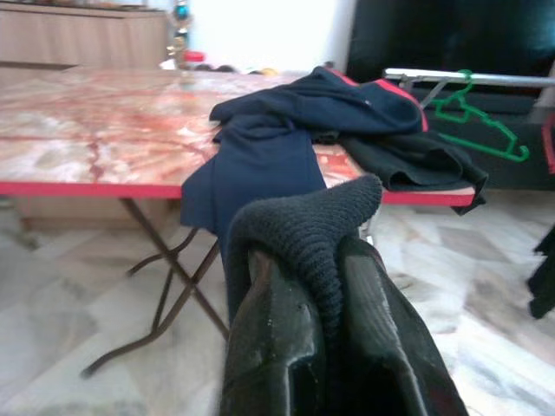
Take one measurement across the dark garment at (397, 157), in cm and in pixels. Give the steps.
Real span: about 19.3 cm
Edge pixels: (344, 147), (486, 176)
Span in the image = sqrt((486 - 344)^2 + (176 - 147)^2) = 145 px
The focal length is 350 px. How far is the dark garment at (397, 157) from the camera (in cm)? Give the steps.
Distance from the camera = focal length * real span / span in the image = 350 * 19.3 / 145 = 46.6 cm
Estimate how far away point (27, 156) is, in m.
0.439
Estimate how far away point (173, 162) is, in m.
0.446
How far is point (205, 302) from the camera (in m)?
0.818
